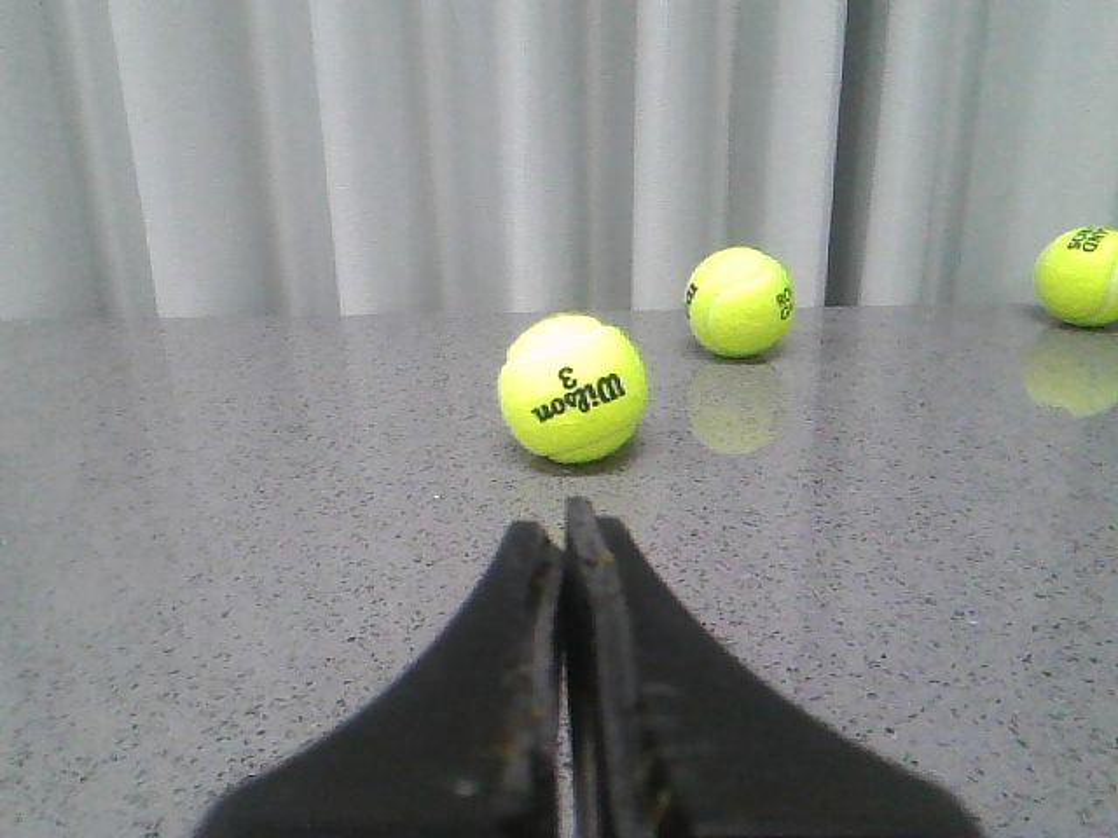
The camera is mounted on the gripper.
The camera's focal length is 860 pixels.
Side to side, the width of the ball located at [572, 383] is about 2.6 inches.
